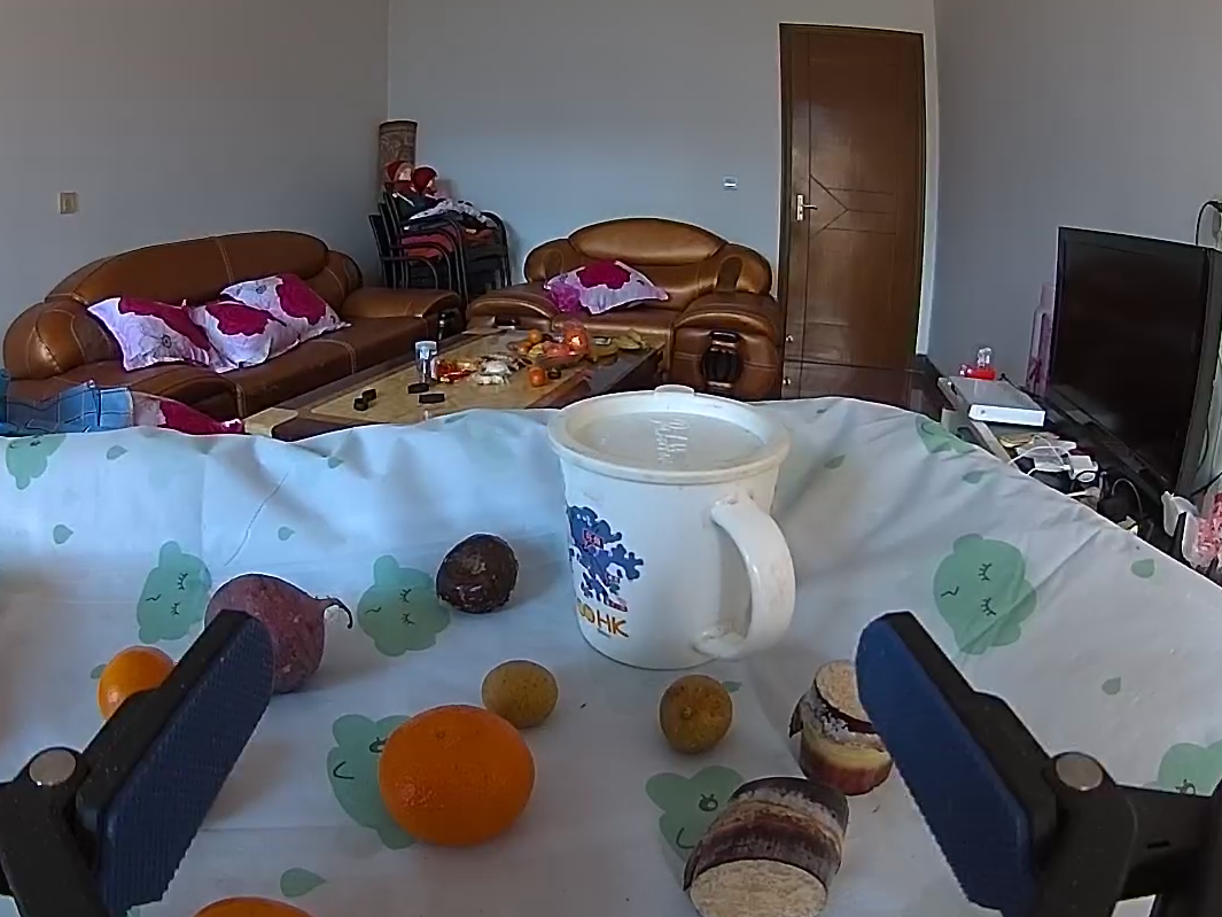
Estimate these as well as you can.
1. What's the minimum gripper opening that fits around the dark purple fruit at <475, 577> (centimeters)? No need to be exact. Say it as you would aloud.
four centimetres
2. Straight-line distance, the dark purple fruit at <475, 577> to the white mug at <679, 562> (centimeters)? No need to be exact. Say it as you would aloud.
ten centimetres
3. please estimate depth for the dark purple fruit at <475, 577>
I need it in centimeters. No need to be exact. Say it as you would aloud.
thirty-two centimetres
